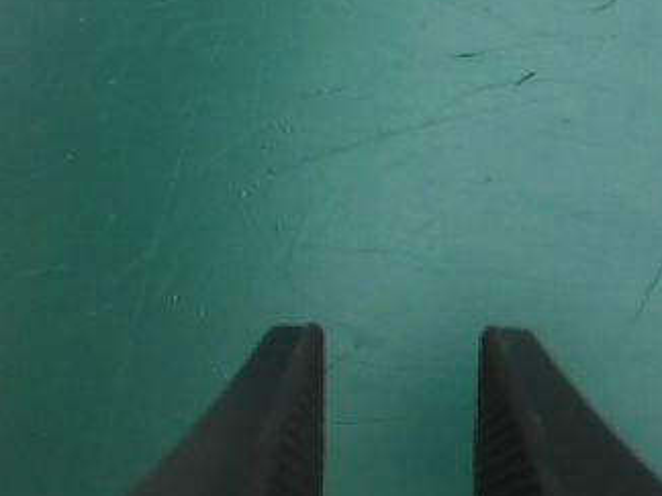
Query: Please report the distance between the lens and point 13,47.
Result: 31.4 cm
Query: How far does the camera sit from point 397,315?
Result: 28.4 cm
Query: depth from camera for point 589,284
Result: 27.6 cm
